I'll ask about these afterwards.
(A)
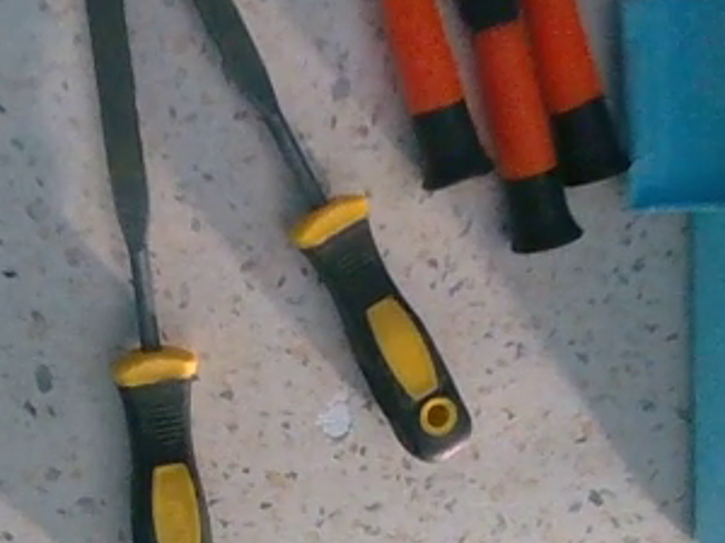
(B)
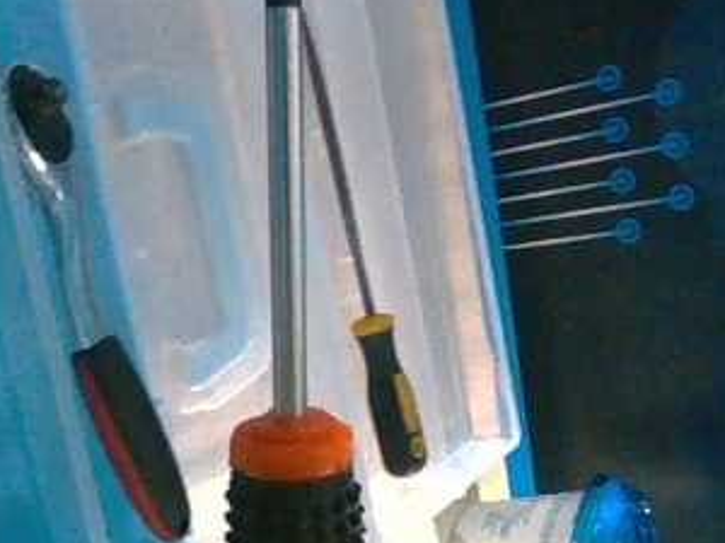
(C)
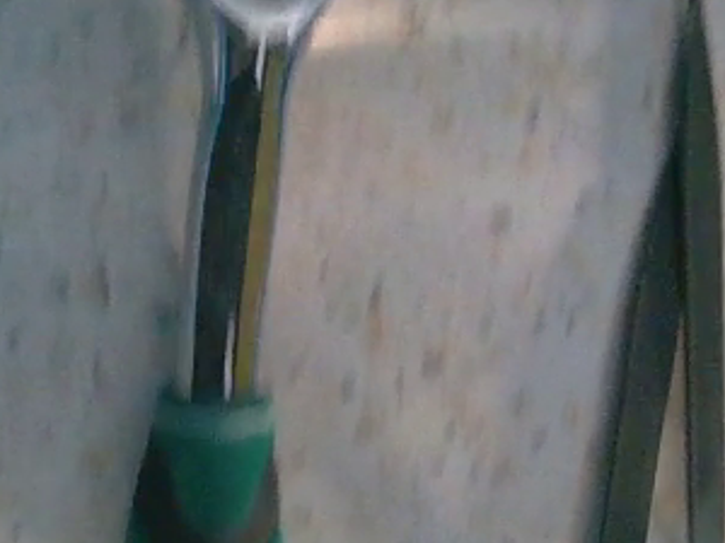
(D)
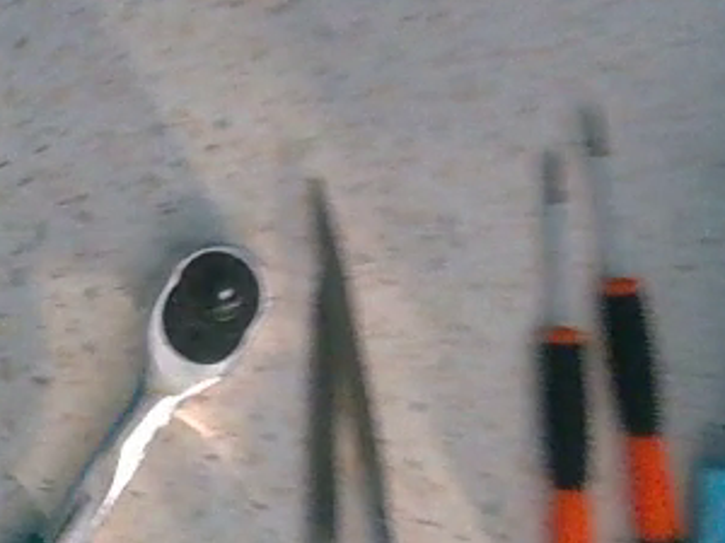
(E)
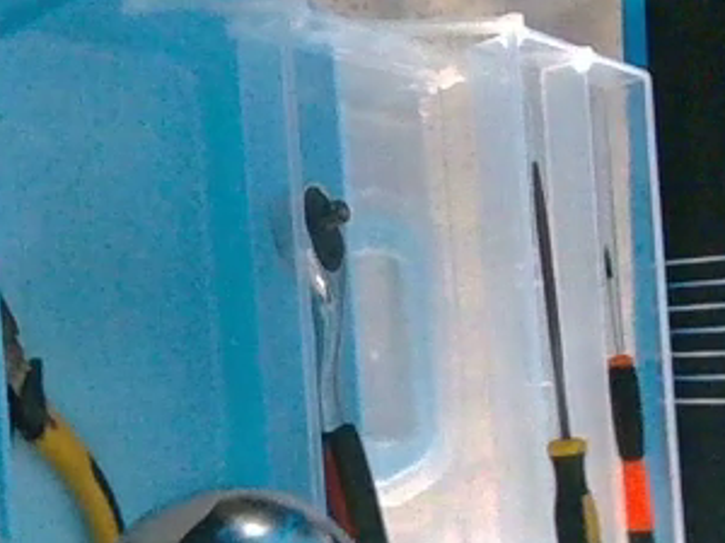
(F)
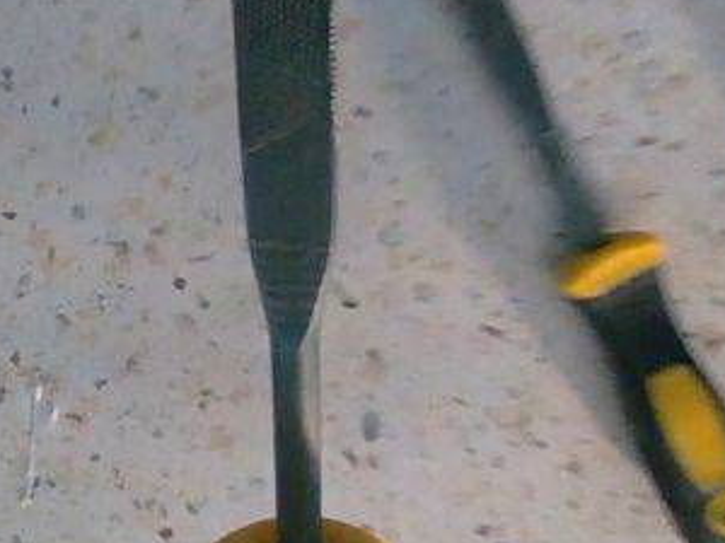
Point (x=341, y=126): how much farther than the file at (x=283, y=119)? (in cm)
From the camera, point (x=341, y=126) is more distant than the file at (x=283, y=119) by 8.1 centimeters.

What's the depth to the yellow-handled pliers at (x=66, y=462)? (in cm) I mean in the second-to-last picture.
The yellow-handled pliers at (x=66, y=462) is at a depth of 31.6 centimeters.

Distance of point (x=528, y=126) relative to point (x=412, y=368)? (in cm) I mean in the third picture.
Point (x=412, y=368) and point (x=528, y=126) are 3.9 centimeters apart.

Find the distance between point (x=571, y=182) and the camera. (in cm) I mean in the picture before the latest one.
In camera coordinates, point (x=571, y=182) has a depth of 39.6 centimeters.

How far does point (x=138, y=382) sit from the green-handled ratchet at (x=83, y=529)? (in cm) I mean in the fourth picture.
Measured in 3D, the distance from the green-handled ratchet at (x=83, y=529) to point (x=138, y=382) is 4.1 centimeters.

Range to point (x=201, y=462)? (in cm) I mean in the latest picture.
Point (x=201, y=462) has a depth from the camera of 16.2 centimeters.

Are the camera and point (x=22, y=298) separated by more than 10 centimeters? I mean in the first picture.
Yes

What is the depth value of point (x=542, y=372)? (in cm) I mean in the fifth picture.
The estimated depth of point (x=542, y=372) from the camera is 37.6 centimeters.

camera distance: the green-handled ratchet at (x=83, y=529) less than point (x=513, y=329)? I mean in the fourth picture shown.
Yes

